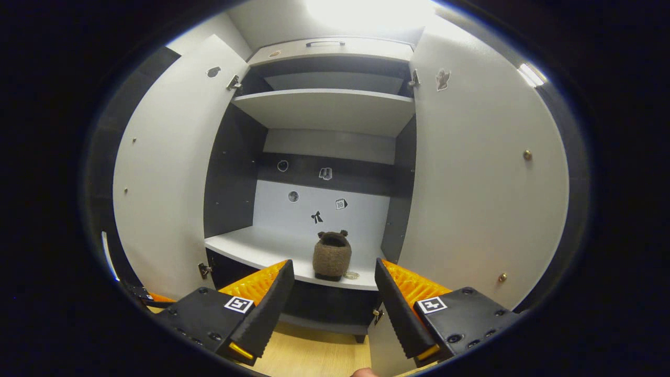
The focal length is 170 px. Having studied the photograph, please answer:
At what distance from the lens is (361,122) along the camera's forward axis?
47.1 cm

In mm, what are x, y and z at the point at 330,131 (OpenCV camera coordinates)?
(-21, -255, 575)

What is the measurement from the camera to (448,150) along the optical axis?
183mm

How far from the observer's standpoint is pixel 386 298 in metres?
0.098

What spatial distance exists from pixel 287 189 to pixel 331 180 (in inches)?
6.24

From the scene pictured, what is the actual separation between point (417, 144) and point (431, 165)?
3.55 inches

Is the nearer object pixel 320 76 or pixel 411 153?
pixel 411 153

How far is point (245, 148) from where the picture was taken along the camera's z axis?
1.589ft

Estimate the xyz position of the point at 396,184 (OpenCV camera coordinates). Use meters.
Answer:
(0.183, -0.028, 0.481)

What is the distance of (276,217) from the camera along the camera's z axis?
57.6 cm

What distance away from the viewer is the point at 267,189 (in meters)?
0.585

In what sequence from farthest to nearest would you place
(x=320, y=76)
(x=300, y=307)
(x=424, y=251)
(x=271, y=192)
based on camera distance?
1. (x=271, y=192)
2. (x=320, y=76)
3. (x=300, y=307)
4. (x=424, y=251)

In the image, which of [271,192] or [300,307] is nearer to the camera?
[300,307]

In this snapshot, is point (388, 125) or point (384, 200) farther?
point (384, 200)

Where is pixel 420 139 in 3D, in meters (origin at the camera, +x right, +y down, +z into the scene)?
(0.167, -0.119, 0.287)

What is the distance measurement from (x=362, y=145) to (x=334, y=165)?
5.06 inches

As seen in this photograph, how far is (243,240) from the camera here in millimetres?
428

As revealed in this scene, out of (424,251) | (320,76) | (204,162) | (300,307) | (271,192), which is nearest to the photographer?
(424,251)

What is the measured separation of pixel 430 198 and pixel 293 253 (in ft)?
1.227

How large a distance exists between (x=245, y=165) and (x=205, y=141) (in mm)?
211

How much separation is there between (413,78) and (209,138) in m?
0.532

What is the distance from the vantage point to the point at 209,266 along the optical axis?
0.318m

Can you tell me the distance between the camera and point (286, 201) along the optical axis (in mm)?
576
